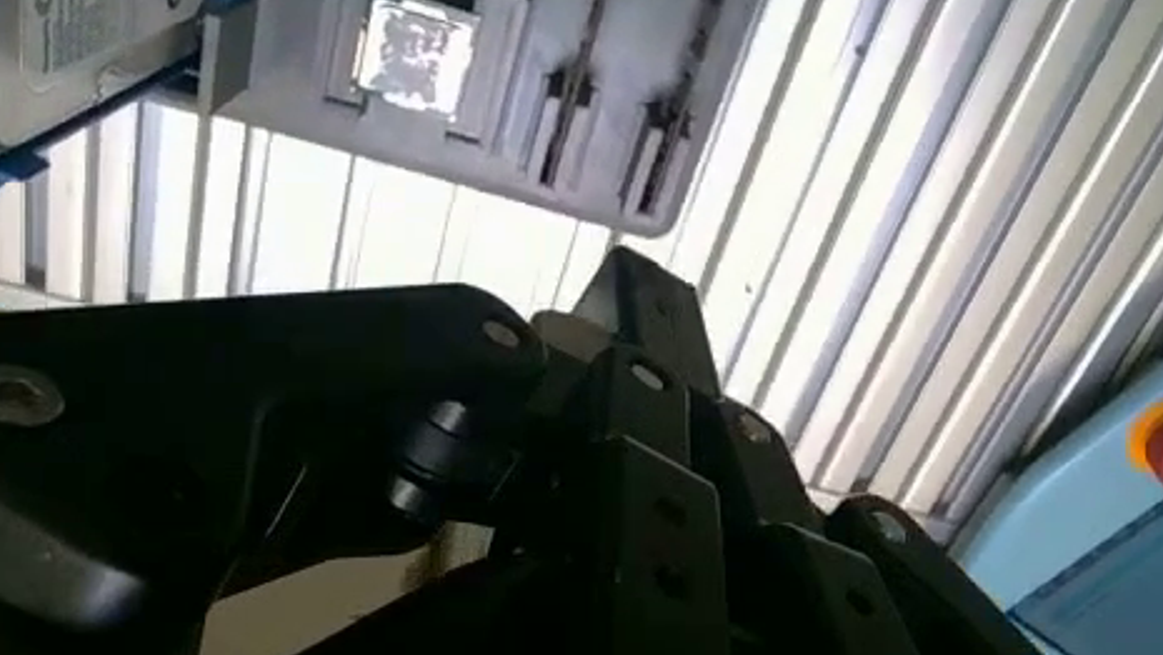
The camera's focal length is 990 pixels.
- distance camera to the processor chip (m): 0.328
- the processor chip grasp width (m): 0.037
